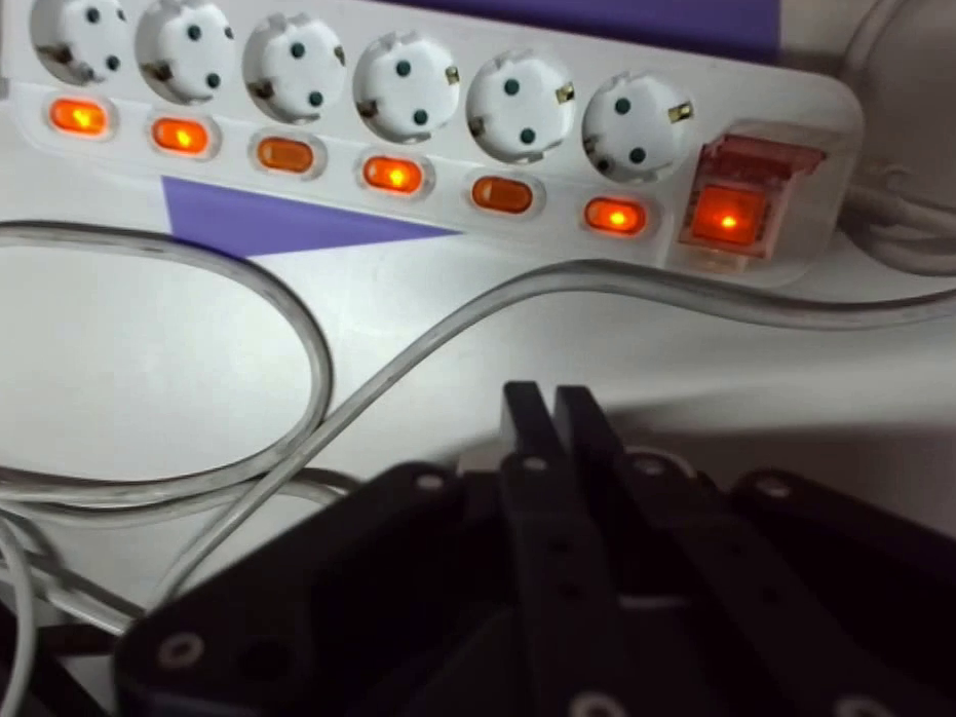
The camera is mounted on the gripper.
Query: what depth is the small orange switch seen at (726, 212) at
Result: Looks like 27.1 centimetres.
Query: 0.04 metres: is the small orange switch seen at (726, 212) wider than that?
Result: no
